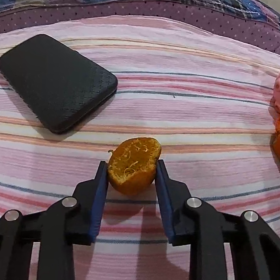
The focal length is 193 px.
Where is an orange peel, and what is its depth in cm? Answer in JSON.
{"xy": [133, 166], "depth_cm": 10.7}
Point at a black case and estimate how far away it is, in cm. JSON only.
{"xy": [56, 87], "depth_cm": 16.8}
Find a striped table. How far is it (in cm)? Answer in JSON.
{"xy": [193, 96], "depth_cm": 18.3}
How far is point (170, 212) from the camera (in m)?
0.072
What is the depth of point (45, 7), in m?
0.578
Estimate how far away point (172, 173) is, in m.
0.134
